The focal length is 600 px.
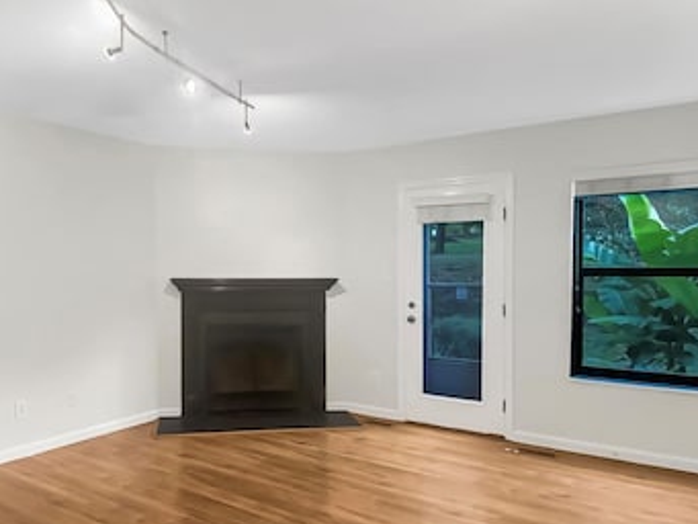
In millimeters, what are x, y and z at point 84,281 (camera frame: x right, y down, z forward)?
(-2116, 157, 4555)

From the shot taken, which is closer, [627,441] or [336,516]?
[336,516]

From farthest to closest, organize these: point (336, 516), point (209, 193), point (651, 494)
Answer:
point (209, 193)
point (651, 494)
point (336, 516)

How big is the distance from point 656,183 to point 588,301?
2.95 ft

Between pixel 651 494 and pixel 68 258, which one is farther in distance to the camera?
pixel 68 258

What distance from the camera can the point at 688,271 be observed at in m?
4.42

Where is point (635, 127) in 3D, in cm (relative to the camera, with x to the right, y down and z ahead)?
(190, -88, 456)

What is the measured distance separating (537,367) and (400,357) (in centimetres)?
117

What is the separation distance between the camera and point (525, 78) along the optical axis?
3770 millimetres

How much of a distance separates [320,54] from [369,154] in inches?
98.1

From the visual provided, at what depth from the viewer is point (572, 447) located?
463 cm

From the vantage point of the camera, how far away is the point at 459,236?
5.28 m

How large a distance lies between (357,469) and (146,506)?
1443 mm

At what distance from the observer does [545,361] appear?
478cm

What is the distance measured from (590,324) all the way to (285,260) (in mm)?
2572

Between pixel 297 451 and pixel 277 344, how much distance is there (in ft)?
4.25

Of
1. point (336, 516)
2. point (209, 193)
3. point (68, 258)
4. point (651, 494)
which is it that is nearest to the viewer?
point (336, 516)

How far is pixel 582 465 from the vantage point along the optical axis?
14.1 feet

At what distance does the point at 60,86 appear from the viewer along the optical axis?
11.6 ft

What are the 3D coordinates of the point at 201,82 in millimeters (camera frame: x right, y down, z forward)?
(-882, -1034, 3557)

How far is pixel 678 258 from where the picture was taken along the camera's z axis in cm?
447

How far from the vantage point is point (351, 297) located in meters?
5.68

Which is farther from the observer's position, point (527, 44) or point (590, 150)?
point (590, 150)
